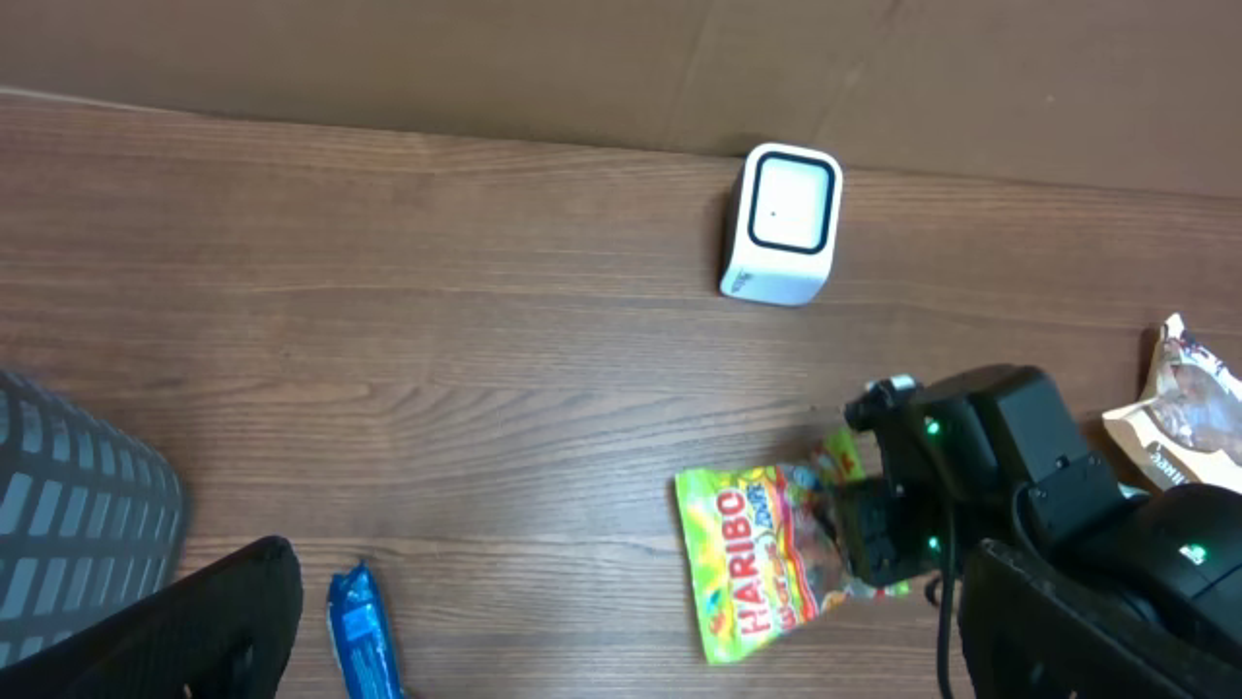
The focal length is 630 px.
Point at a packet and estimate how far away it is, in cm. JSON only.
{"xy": [769, 575], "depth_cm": 50.5}
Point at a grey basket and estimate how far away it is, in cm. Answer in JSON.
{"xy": [92, 494], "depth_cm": 33.2}
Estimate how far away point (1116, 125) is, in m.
0.61
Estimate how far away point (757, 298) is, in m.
0.59
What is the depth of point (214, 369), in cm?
51.2
